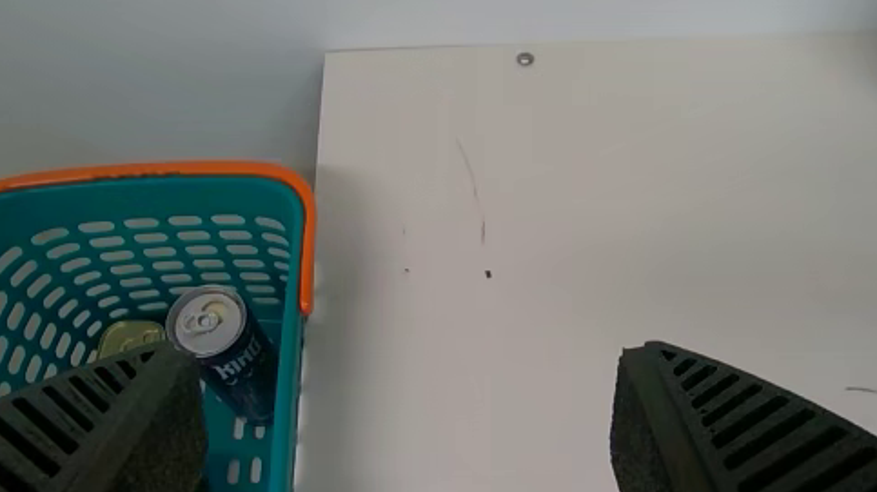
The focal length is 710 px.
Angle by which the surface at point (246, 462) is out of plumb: 88°
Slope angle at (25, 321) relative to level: 82°
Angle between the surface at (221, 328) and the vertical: 86°
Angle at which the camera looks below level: 59°
